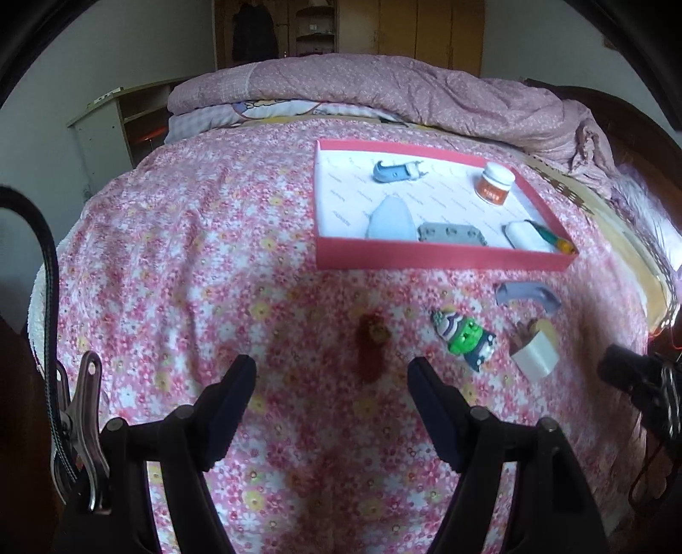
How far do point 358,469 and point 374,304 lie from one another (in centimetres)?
10.9

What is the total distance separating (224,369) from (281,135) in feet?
1.306

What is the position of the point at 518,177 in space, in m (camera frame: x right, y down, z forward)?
(0.264, -0.160, 0.269)

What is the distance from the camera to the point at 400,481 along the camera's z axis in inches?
4.46

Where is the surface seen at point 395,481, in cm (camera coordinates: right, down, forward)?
(3.6, 10.5, 11.3)

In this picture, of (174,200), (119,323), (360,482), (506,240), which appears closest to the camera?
(360,482)

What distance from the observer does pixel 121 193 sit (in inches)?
10.36

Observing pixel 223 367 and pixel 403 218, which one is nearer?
pixel 223 367

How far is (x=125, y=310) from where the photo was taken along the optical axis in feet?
0.486

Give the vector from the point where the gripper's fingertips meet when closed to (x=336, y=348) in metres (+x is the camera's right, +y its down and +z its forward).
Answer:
(0.004, 0.001, 0.030)

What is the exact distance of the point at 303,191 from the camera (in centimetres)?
25.4

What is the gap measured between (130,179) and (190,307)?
12.00 inches

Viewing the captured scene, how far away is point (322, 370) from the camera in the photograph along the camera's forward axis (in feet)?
0.501

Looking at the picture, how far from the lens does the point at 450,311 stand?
0.178 m

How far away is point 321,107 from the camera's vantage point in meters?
0.626

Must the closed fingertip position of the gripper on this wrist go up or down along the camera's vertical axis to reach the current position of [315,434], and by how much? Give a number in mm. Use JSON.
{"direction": "down", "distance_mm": 45}

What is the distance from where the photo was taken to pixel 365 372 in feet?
0.497

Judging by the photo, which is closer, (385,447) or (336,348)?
(385,447)

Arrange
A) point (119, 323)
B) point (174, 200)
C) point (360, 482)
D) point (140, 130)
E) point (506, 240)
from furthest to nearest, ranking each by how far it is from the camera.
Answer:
1. point (140, 130)
2. point (174, 200)
3. point (506, 240)
4. point (119, 323)
5. point (360, 482)

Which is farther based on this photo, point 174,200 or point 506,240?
point 174,200

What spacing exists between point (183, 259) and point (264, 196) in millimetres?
106

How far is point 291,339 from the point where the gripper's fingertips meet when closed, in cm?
4.1

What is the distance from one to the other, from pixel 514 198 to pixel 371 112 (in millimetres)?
552

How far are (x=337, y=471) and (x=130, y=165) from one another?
1448 mm

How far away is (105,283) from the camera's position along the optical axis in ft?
0.534

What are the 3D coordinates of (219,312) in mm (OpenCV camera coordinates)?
(-79, 15, 174)

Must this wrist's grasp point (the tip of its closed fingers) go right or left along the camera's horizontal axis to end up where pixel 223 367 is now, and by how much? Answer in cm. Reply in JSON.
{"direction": "left", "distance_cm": 6.7}
